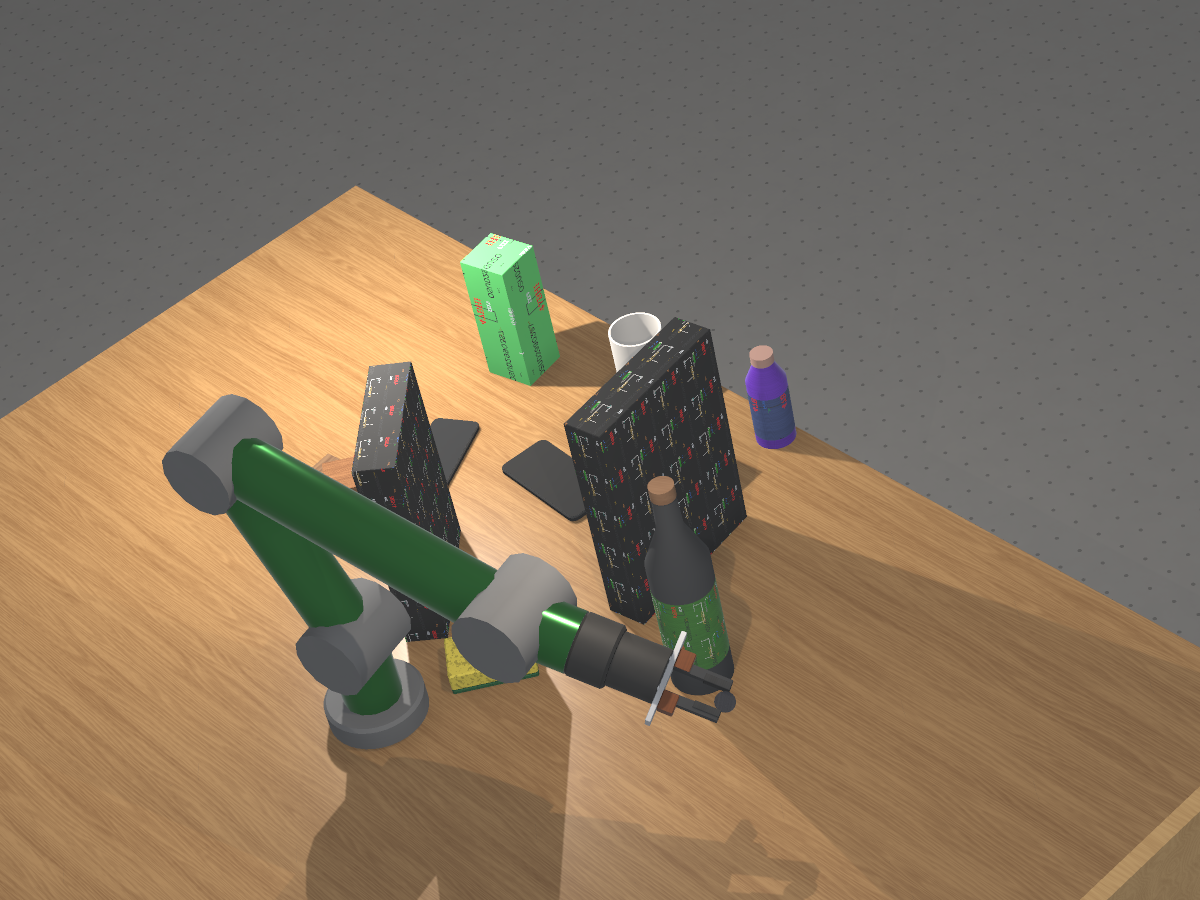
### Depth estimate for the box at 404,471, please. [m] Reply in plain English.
Seen from the camera, the box at 404,471 lies at a depth of 3.12 m.

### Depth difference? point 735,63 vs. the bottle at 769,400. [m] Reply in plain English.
Point 735,63 is farther from the camera than the bottle at 769,400 by 1.86 m.

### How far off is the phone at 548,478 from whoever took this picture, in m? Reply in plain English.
In this image, the depth of the phone at 548,478 is roughly 3.44 m.

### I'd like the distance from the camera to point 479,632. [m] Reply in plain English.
The depth of point 479,632 is 2.76 m.

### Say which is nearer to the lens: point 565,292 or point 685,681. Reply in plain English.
Looking at point 565,292 and point 685,681, the camera sits closer to point 685,681.

